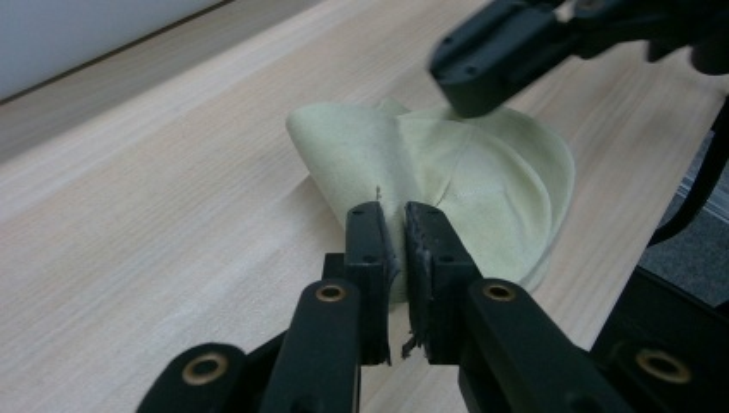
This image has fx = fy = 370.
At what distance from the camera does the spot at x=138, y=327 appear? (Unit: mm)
125 millimetres.
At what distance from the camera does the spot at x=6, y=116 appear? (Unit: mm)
160 millimetres.
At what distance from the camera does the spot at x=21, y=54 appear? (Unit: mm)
151 millimetres.
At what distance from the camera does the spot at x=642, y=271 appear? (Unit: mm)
355 millimetres.
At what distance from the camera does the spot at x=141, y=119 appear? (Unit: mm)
168 millimetres.
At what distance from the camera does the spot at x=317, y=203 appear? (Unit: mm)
156 millimetres.
